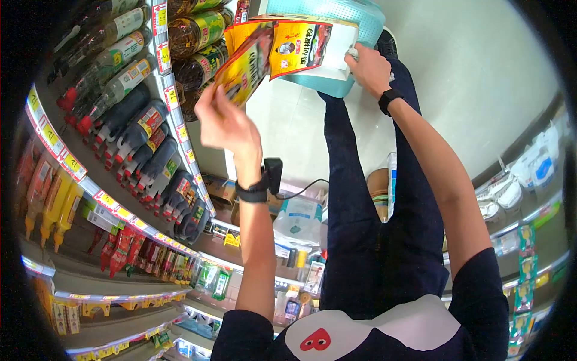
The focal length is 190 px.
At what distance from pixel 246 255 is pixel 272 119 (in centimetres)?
111.0

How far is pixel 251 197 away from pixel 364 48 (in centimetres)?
37.3

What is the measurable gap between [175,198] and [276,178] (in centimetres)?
66.4

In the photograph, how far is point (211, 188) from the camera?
4.959 feet

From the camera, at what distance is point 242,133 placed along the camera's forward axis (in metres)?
0.234

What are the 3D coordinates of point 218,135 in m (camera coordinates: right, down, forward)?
(-0.096, -0.065, 0.207)

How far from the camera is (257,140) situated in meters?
0.261

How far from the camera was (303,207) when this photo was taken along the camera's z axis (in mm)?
1433

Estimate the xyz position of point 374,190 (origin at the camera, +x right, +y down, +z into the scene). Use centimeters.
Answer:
(57.9, 2.0, 127.3)

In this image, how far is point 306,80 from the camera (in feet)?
1.446

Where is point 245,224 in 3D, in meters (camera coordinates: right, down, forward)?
(-0.092, 0.065, 0.325)

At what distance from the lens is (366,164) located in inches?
49.48

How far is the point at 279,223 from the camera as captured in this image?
4.587 ft

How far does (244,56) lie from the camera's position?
0.662 ft

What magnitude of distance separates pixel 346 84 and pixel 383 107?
0.203 metres

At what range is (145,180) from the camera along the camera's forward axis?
49.0cm
